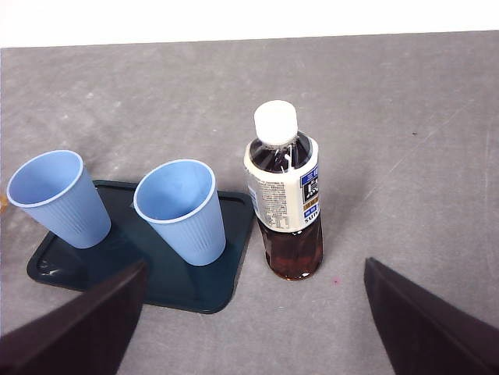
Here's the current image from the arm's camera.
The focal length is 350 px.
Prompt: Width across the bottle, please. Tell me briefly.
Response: Best guess: 57 millimetres.

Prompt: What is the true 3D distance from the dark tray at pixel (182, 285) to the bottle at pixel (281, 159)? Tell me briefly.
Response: About 213 millimetres.

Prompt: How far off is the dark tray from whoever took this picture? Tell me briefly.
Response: Looks like 395 millimetres.

